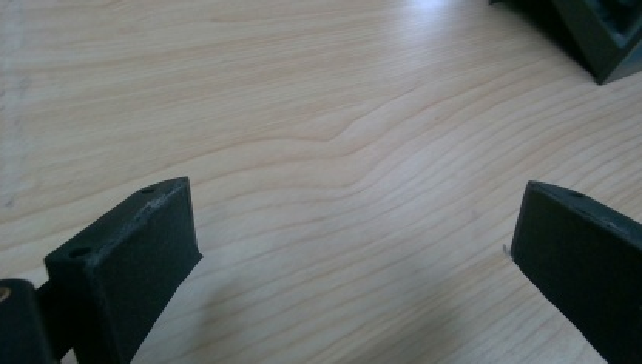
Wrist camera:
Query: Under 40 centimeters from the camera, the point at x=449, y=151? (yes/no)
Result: yes
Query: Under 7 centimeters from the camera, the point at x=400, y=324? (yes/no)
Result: no
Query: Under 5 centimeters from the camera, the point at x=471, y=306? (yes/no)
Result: no
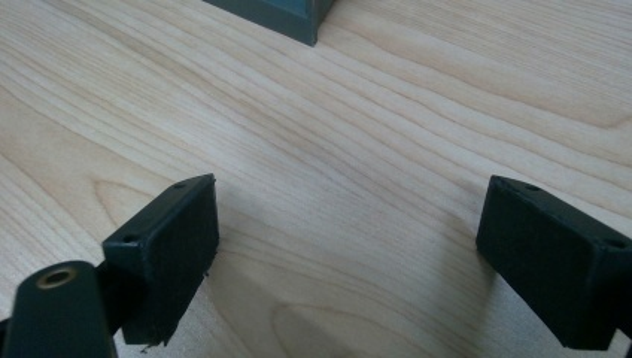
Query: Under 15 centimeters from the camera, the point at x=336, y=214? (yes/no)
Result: yes
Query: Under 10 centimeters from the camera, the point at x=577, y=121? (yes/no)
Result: no
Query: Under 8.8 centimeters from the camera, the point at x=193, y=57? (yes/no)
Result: no
